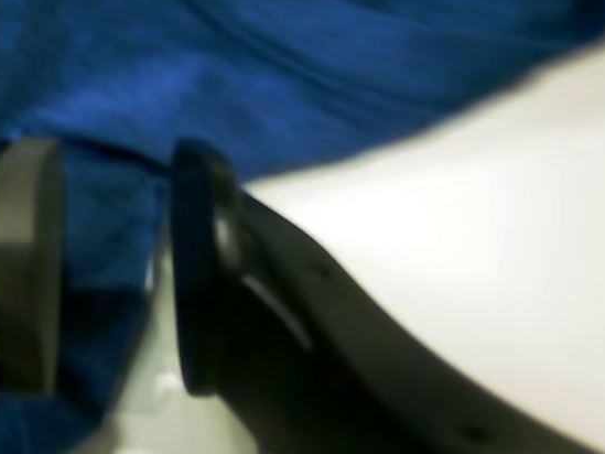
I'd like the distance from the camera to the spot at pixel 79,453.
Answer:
approx. 13.7 centimeters
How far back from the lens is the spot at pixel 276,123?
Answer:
approx. 13.6 centimeters
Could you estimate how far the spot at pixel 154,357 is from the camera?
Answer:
approx. 13.4 centimeters
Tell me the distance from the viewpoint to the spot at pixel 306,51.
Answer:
approx. 14.1 centimeters
